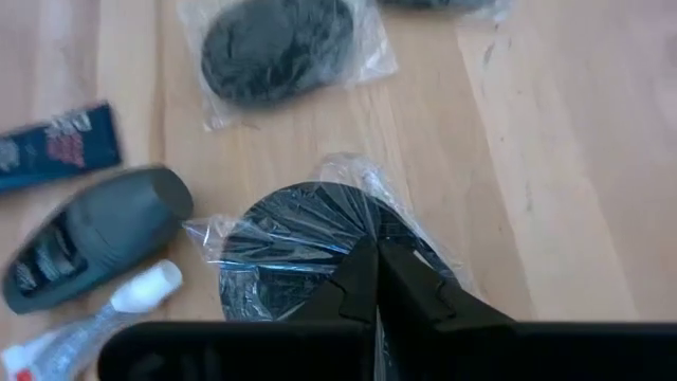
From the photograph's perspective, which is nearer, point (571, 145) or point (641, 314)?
point (641, 314)

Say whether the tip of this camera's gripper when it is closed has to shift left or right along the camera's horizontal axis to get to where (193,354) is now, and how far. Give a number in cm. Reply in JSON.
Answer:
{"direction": "left", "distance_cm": 2.6}

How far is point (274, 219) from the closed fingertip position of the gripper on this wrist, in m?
0.034

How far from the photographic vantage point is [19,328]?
0.189 meters

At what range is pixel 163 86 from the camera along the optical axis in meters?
0.219

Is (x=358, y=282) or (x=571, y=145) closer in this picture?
(x=358, y=282)

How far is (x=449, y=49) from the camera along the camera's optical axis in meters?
0.204

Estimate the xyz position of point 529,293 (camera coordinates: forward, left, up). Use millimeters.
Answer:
(166, -92, -49)

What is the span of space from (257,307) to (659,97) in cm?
22.9

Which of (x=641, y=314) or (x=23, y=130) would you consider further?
(x=23, y=130)

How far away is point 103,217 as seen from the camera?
6.21 inches

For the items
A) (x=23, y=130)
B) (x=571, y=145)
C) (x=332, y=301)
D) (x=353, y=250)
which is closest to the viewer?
(x=332, y=301)

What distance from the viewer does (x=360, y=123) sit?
0.649 feet

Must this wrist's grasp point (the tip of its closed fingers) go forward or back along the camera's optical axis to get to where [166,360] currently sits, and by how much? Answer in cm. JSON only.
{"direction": "back", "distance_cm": 7.3}

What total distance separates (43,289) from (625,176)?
0.295 meters

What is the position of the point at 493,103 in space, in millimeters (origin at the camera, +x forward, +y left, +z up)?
(192, -86, 51)

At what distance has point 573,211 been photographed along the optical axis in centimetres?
17.3

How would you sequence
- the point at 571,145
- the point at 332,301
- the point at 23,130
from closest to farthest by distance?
the point at 332,301 → the point at 571,145 → the point at 23,130

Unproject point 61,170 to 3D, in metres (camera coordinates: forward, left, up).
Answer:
(0.201, 0.164, 0.013)

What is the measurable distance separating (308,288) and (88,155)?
0.177 metres

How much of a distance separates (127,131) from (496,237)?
0.225 m

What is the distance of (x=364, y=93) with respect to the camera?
0.202 m

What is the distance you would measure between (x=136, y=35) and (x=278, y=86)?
117 millimetres

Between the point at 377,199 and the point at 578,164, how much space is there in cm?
13.4

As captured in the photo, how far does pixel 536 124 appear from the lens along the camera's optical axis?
18.7 centimetres

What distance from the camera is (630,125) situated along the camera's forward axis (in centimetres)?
18.1

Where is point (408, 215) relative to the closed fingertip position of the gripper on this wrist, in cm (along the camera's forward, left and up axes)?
(7.3, -2.6, 0.7)
